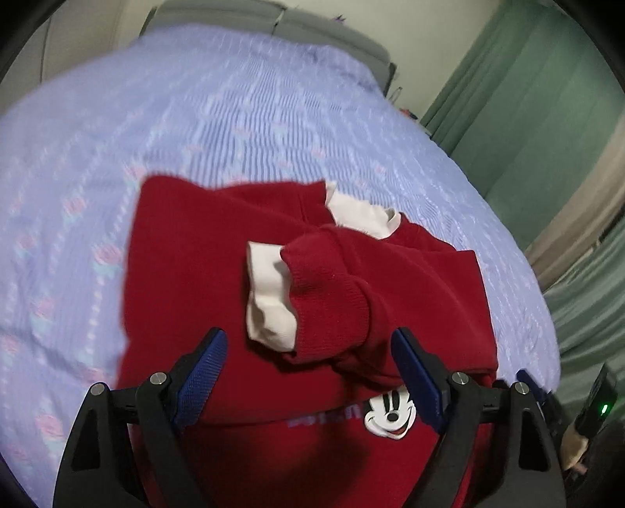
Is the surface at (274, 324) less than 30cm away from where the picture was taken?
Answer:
Yep
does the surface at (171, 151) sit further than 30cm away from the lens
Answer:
Nope
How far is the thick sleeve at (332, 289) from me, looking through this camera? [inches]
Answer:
4.9in or so.
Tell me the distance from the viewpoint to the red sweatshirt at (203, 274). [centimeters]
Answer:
The red sweatshirt at (203, 274) sits about 13.6cm away.
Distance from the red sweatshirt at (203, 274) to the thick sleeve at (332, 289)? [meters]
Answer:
Roughly 0.077m in a straight line.
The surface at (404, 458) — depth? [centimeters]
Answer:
Maybe 13.1cm.
